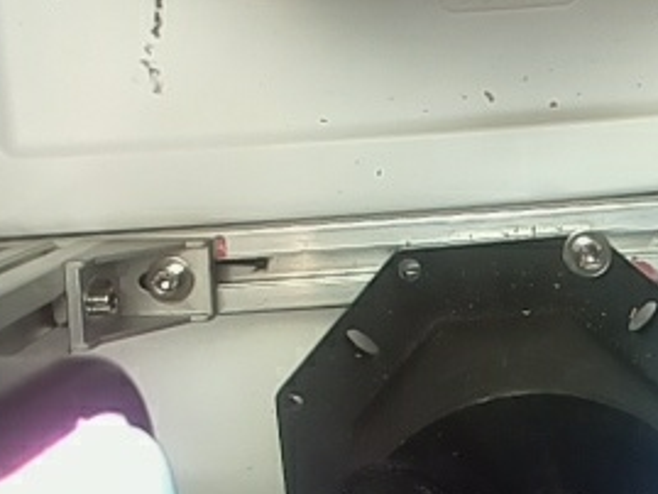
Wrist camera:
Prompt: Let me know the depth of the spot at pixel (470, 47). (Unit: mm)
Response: 271

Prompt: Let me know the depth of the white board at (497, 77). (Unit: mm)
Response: 271

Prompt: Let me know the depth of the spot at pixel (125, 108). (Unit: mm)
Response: 289

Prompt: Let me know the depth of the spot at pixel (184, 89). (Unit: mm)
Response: 285

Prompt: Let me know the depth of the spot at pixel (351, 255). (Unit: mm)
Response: 293

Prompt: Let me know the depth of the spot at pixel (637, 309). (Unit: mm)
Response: 272

